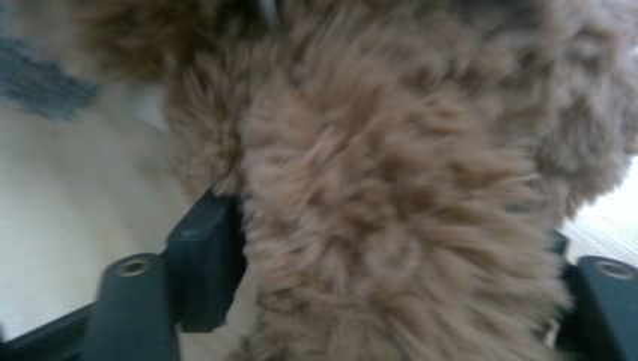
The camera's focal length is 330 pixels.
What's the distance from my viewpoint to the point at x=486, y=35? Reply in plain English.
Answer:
The camera sees the point at x=486, y=35 at a depth of 7.1 centimeters.
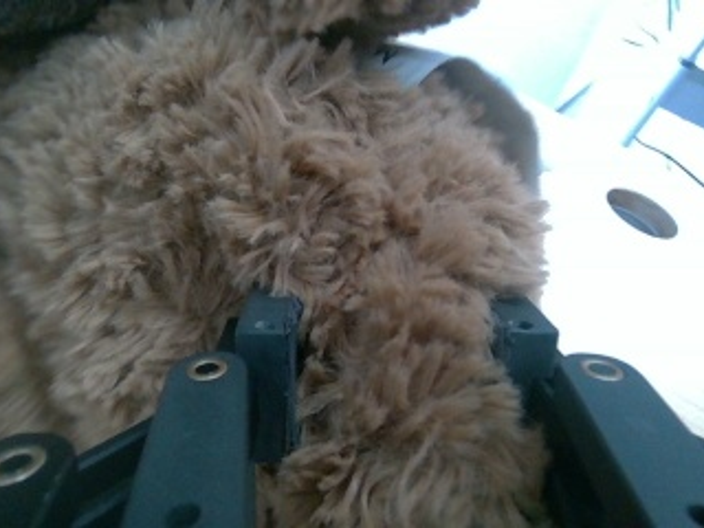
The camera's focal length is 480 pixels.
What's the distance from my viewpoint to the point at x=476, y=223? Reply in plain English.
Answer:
The camera sees the point at x=476, y=223 at a depth of 8.8 centimeters.
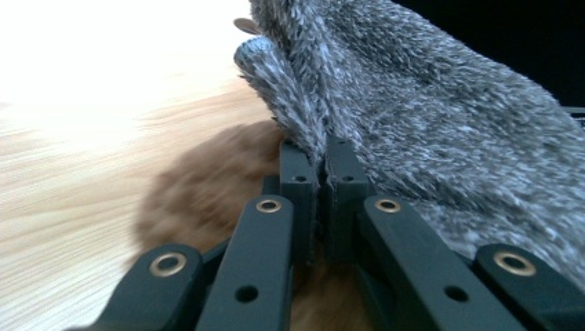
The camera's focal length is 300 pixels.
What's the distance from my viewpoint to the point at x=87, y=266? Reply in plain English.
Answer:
The camera sees the point at x=87, y=266 at a depth of 16.2 centimeters.
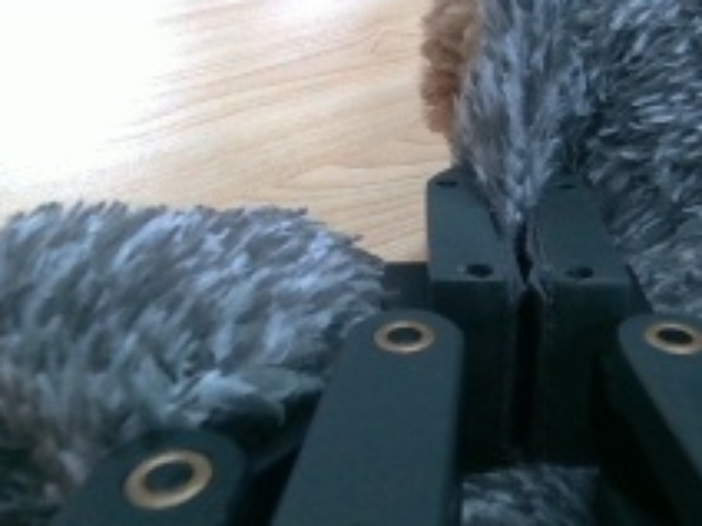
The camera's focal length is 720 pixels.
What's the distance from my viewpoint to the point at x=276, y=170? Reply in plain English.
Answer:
The camera sees the point at x=276, y=170 at a depth of 24.6 centimeters.
